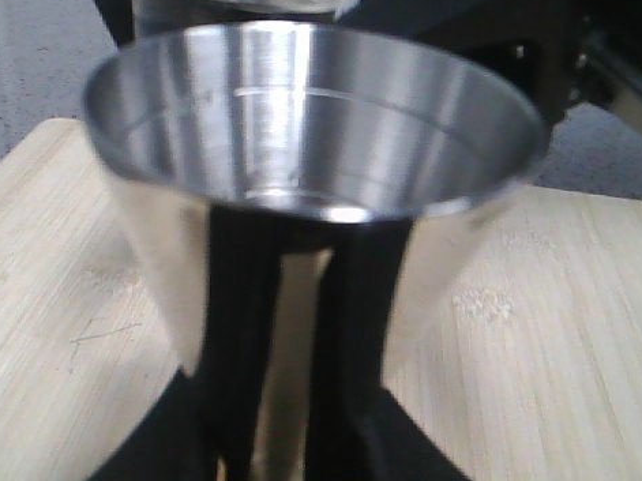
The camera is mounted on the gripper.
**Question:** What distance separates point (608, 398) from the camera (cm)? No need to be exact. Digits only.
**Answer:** 20

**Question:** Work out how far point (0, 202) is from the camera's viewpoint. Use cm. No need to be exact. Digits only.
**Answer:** 24

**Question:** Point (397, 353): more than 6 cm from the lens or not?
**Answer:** Yes.

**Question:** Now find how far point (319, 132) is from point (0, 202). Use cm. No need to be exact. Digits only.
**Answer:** 19

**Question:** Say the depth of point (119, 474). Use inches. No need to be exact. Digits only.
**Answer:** 3

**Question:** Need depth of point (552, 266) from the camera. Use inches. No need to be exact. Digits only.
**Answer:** 10

